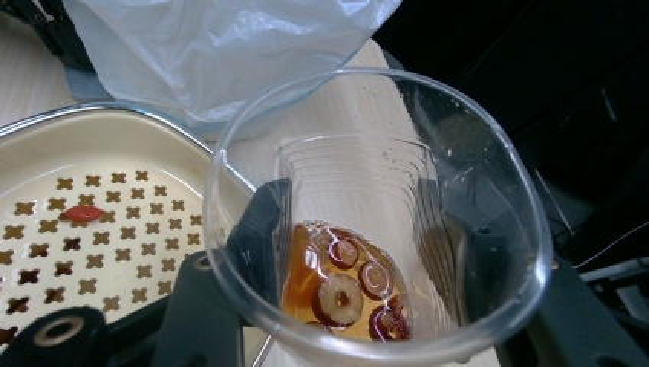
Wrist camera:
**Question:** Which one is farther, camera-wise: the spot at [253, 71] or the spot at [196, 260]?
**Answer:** The spot at [253, 71] is the farther one.

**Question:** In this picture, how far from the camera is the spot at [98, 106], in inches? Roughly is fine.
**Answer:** It's about 6 inches away.

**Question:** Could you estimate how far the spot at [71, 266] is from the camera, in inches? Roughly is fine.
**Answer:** About 6 inches.

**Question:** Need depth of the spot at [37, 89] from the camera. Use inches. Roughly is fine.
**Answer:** The depth is 11 inches.

